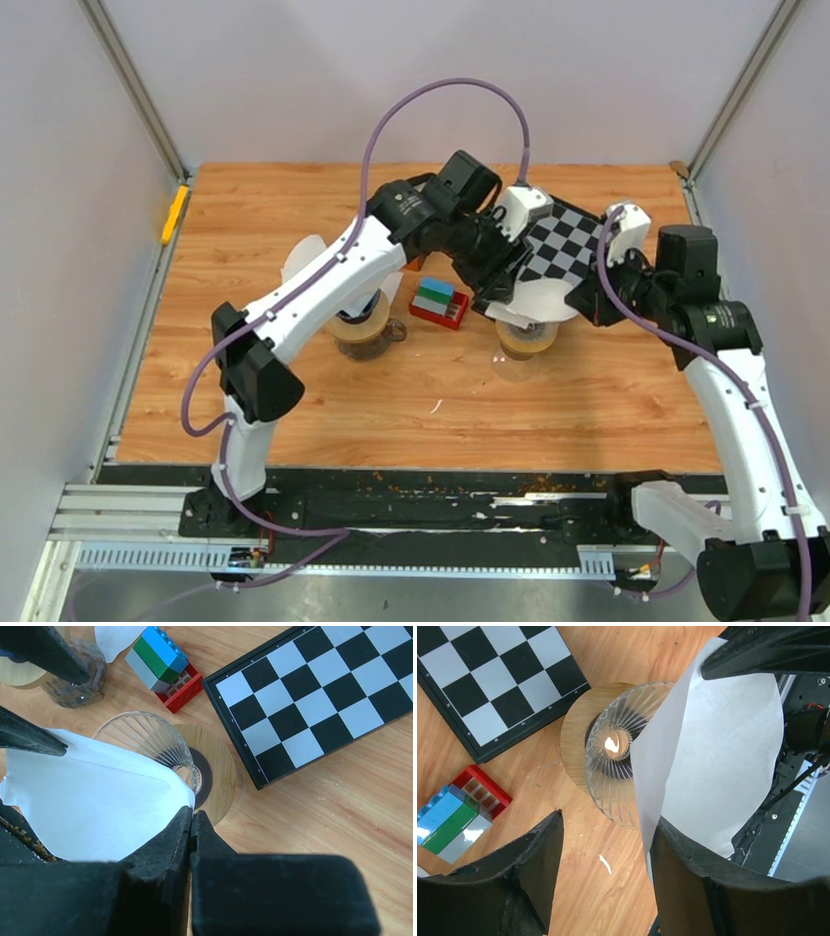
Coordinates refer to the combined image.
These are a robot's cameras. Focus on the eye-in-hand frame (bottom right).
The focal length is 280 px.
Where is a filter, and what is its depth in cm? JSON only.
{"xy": [718, 754], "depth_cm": 15.8}
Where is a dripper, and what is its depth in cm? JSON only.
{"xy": [617, 764], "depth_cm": 22.9}
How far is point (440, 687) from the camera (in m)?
0.295
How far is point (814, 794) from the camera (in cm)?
46.0
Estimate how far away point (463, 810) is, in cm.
29.7
